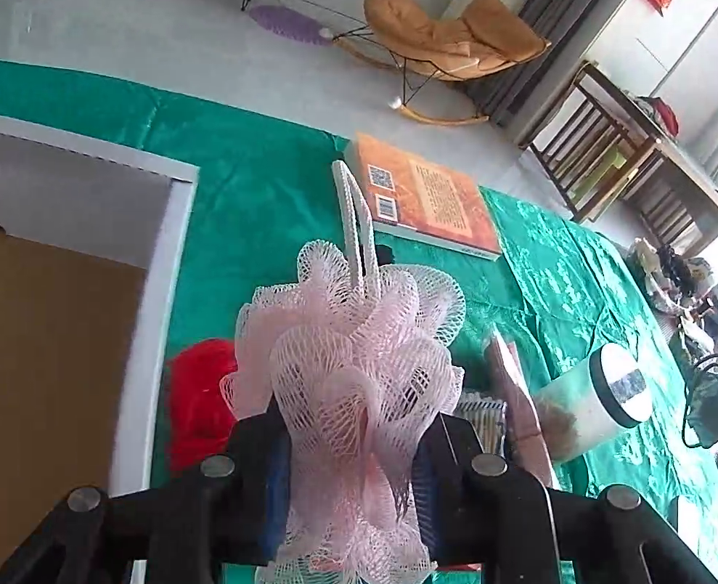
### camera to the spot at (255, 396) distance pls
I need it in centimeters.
12.9 cm

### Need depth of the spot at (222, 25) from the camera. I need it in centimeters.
186.0 cm

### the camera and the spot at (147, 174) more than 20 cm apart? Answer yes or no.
Yes

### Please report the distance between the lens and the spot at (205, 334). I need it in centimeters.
33.2 cm

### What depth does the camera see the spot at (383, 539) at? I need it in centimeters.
11.9 cm

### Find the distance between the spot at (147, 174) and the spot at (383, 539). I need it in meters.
0.254 m

